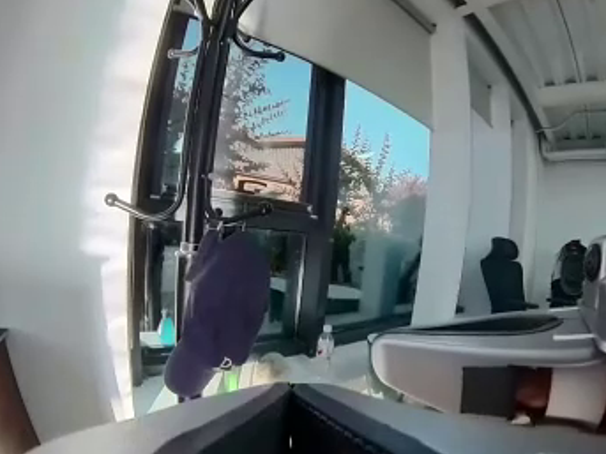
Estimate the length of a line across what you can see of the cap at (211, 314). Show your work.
True size: about 10.4 cm
Opposite edges: (184, 308), (260, 326)
Size in the image = sqrt((260 - 184)^2 + (326 - 308)^2) = 78 px
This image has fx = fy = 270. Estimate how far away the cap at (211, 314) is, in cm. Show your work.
Depth = focal length * true size / size in the image = 270 * 10.4 / 78 = 36.0 cm
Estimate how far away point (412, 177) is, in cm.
155.1
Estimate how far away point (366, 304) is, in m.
1.546
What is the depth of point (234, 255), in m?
0.338
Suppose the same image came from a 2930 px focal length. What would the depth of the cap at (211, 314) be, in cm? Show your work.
Depth = focal length * true size / size in the image = 2930 * 10.4 / 78 = 390.7 cm
